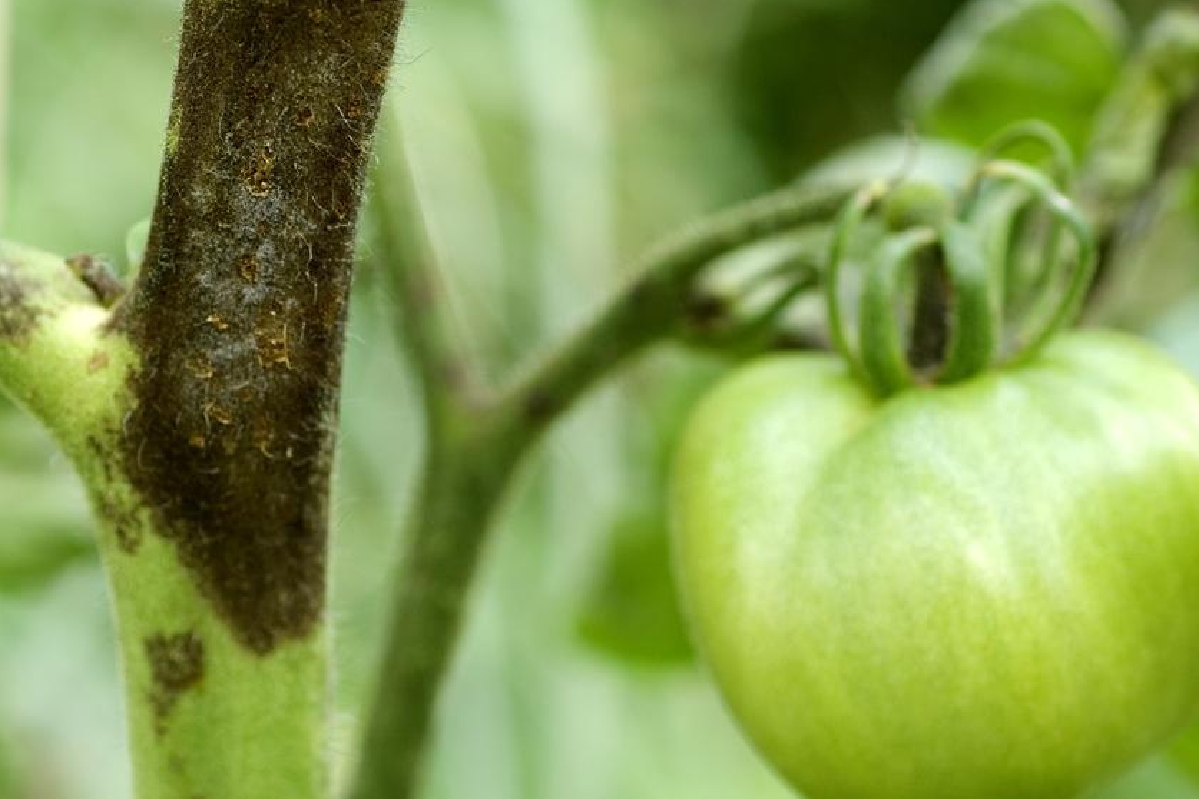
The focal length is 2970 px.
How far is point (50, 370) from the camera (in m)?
0.247
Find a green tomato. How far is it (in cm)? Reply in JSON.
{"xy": [967, 577], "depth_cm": 27.7}
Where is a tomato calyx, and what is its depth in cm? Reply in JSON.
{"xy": [964, 264], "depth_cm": 29.3}
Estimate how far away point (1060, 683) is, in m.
0.277
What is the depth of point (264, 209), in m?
0.238
